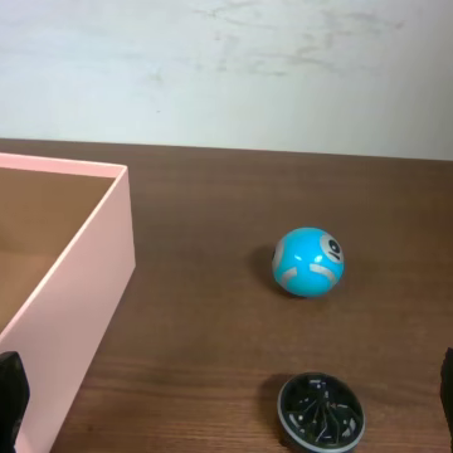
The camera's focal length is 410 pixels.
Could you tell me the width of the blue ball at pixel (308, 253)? around 5.7cm
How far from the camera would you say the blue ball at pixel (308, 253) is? around 32.7cm
